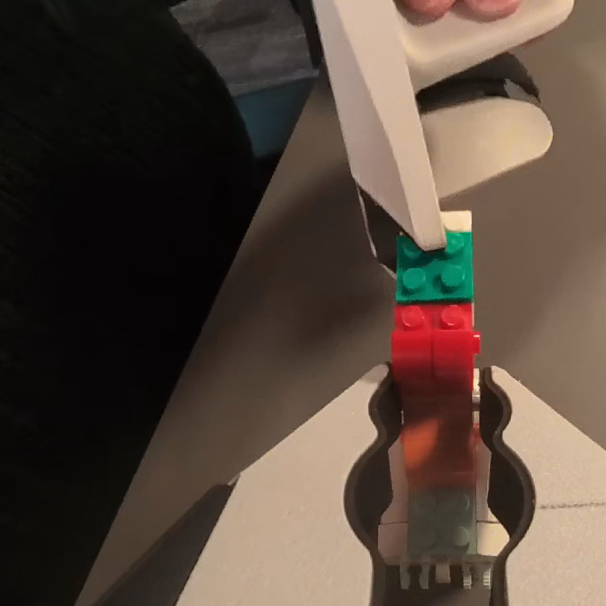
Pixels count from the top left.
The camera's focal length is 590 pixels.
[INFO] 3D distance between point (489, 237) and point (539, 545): 6.3 inches
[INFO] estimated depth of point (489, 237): 8.6 inches
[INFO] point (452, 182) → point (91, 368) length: 6.4 inches
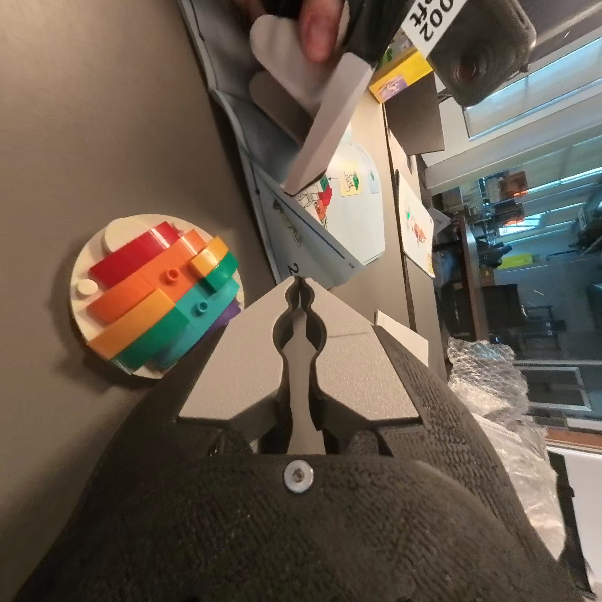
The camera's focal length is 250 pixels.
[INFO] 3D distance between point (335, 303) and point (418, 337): 11.1 inches
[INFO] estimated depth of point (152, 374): 3.5 inches
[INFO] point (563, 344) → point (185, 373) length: 254.4 inches
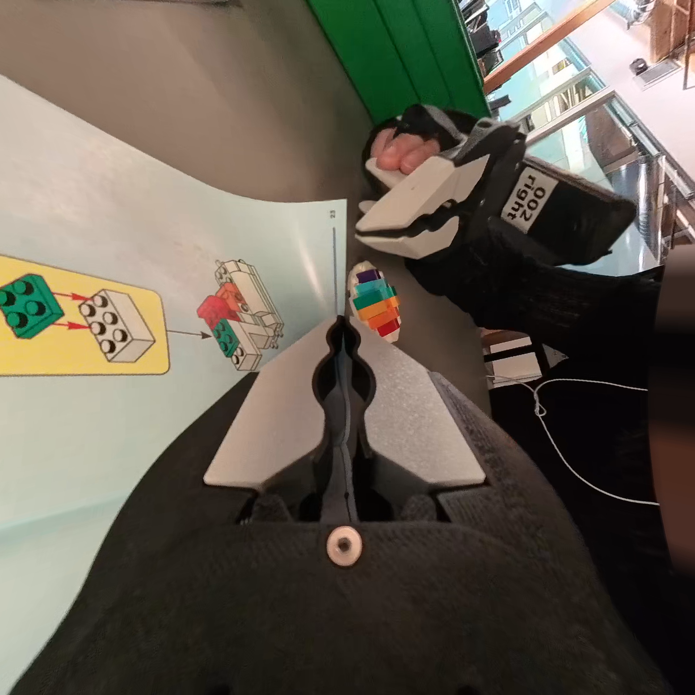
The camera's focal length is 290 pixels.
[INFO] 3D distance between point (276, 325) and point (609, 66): 305.6 inches
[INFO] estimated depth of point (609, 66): 186.5 inches
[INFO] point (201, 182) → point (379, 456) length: 5.4 inches
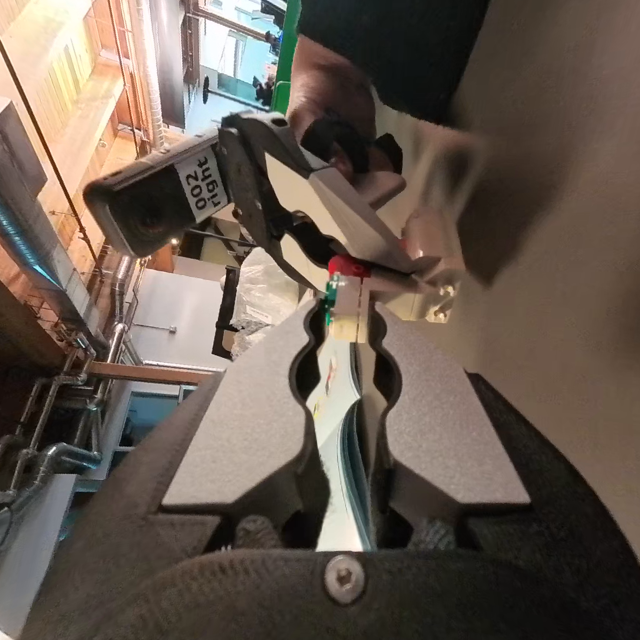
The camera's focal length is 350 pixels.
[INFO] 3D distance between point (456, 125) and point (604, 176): 4.8 inches
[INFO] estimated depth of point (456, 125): 8.3 inches
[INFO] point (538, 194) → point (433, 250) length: 1.8 inches
